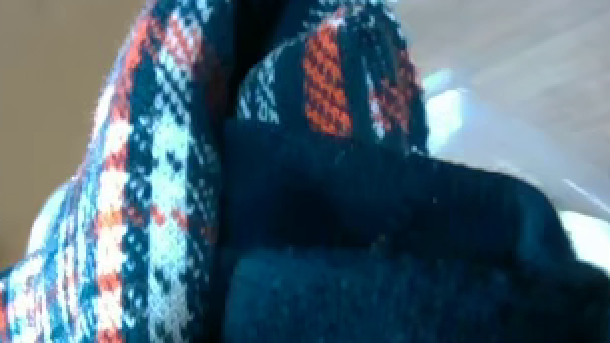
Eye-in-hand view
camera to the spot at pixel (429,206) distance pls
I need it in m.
Approximately 0.066 m
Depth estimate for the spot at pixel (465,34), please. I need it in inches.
Approximately 11.9 in
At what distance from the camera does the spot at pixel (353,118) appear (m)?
Approximately 0.073 m
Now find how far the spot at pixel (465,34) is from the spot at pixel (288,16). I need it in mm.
Approximately 239 mm
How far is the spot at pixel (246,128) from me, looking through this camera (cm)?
Approximately 6.9 cm
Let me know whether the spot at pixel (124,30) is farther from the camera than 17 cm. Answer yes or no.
Yes
